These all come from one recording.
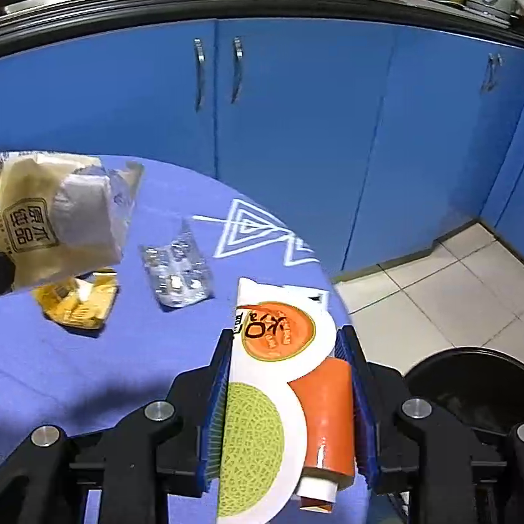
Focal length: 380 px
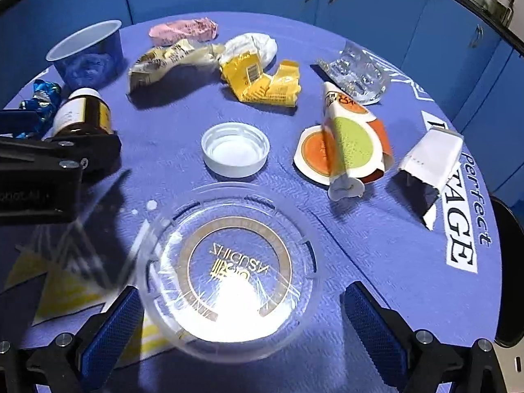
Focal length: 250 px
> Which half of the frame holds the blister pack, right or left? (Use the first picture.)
left
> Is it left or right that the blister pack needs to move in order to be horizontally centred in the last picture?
left
